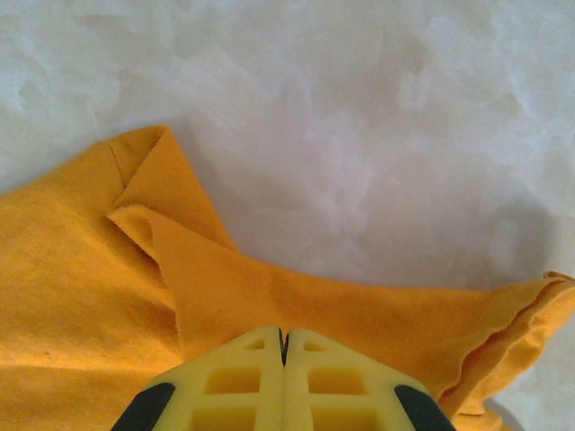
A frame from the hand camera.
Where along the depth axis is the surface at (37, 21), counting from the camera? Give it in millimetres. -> 115mm
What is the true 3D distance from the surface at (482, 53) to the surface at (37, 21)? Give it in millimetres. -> 167mm
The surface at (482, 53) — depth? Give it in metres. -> 0.146m
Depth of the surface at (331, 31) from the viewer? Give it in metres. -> 0.133m
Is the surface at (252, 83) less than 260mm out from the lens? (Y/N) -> Y
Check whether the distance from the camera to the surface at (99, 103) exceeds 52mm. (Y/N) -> Y
